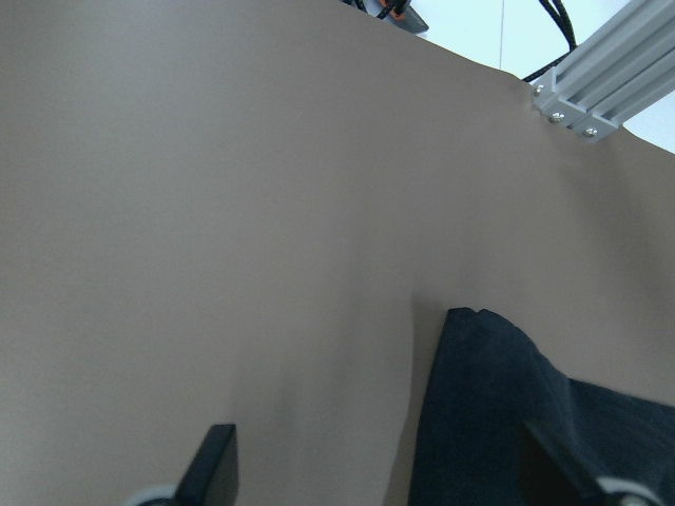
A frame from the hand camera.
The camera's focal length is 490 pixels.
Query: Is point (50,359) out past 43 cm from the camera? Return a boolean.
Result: False
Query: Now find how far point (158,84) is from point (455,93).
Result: 20.2 cm.
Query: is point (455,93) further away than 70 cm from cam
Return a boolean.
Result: False
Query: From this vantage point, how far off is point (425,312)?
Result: 29.1 cm.
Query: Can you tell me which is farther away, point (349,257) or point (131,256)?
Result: Point (349,257).
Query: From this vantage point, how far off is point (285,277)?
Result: 26.6 cm.
